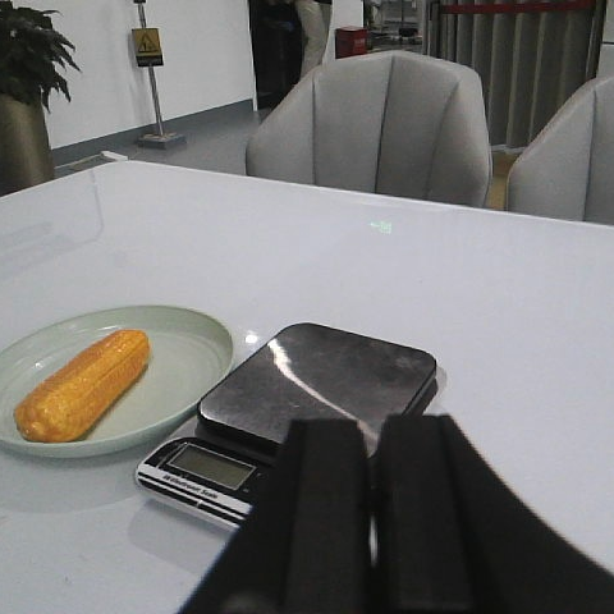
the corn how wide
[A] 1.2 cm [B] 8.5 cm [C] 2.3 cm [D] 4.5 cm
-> D
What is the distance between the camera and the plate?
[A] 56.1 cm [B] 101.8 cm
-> A
